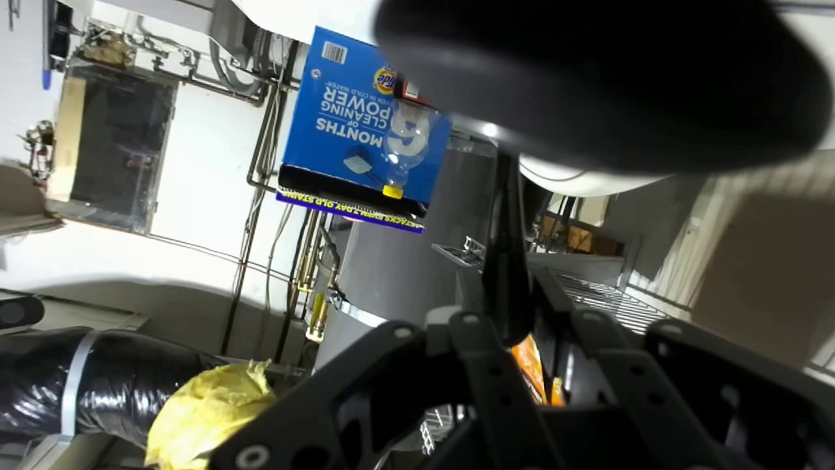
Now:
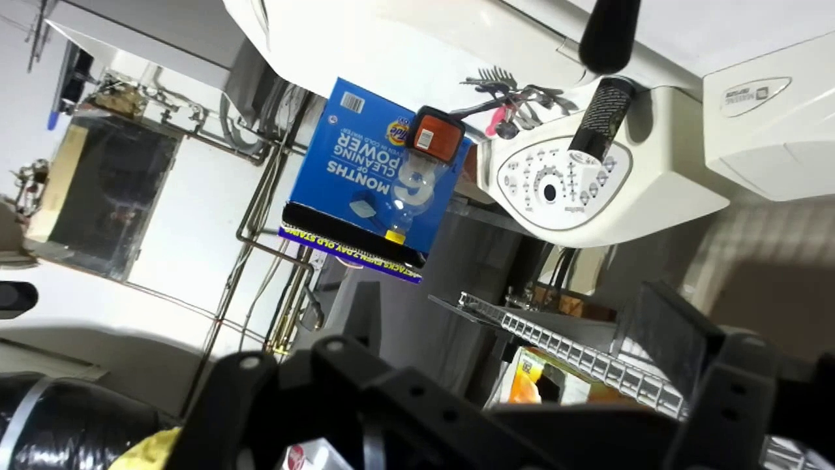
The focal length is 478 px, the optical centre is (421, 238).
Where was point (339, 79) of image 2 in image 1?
[317, 28]
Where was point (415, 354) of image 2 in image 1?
[429, 292]
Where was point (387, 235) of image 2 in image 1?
[385, 190]
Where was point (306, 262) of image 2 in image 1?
hidden
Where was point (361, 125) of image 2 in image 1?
[346, 76]
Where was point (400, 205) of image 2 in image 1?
[395, 159]
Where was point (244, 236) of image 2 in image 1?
[255, 181]
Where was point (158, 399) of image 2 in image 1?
[197, 342]
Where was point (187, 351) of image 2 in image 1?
[219, 294]
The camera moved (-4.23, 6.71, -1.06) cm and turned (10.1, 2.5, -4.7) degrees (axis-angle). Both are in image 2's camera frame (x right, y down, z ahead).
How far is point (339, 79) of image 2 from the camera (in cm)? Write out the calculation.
In image 1: (317, 28)
Lens distortion: small
Without the rotation = (317, 28) rotated by (-10.1, -2.5, 4.7) degrees = (315, 113)
Shift in y = 113 - 79 = 34 px
Pixels from centre = 113 - 238 = -125 px
Depth = (focal length * move down - pixels from centre * move ahead) / shift = (478 * 6.71 - (-125) * (-1.06)) / 34 = (3207.38 - 132.5) / 34 = 3074.88 / 34 = 90.4 cm
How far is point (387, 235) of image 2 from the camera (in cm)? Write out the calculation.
In image 1: (385, 190)
Lens distortion: small
Without the rotation = (385, 190) rotated by (-10.1, -2.5, 4.7) degrees = (365, 271)
Shift in y = 271 - 235 = 36 px
Pixels from centre = 271 - 238 = 33 px
Depth = (focal length * move down - pixels from centre * move ahead) / shift = (478 * 6.71 - 33 * (-1.06)) / 36 = (3207.38 - (-34.98)) / 36 = 3242.36 / 36 = 90.1 cm
